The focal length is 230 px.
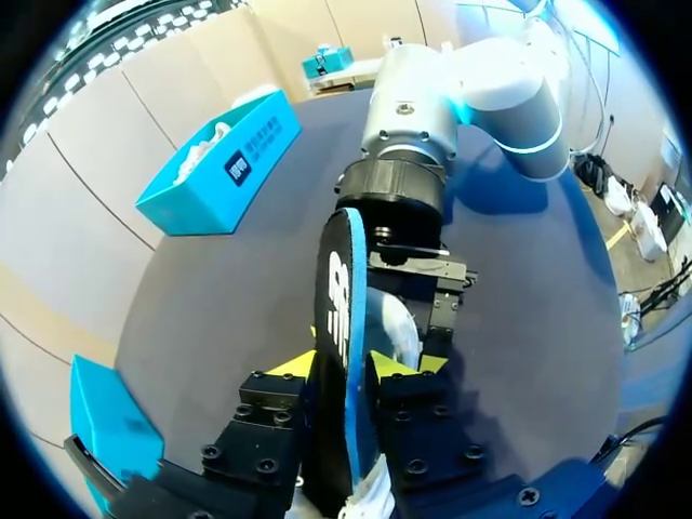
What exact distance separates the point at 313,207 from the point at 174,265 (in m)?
0.339

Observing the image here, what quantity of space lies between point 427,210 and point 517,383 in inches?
7.81

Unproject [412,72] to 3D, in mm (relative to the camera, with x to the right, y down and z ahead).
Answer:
(69, -195, 164)

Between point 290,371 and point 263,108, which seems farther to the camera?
point 263,108

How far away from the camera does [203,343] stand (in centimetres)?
28.0

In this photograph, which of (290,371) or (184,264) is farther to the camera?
(184,264)

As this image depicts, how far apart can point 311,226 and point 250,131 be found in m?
0.259

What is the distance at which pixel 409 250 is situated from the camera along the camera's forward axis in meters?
0.165

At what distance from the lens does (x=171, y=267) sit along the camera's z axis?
0.403 metres

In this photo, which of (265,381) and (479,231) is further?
(479,231)

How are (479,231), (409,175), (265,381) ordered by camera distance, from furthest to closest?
(479,231) > (409,175) > (265,381)

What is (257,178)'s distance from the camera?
0.424 m

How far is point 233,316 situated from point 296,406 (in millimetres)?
259

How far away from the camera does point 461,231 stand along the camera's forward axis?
260mm

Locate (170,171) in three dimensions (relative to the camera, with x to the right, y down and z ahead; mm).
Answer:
(-469, -252, 446)

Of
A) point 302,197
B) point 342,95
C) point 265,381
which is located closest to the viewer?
point 265,381

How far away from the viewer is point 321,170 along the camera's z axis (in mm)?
405

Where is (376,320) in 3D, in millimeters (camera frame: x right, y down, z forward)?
(19, 33, 133)

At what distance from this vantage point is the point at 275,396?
73 millimetres

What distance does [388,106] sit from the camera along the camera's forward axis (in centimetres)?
16.8

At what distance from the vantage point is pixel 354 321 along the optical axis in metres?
0.086

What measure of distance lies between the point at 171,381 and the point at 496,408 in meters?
0.448

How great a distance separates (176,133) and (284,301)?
80.64 inches
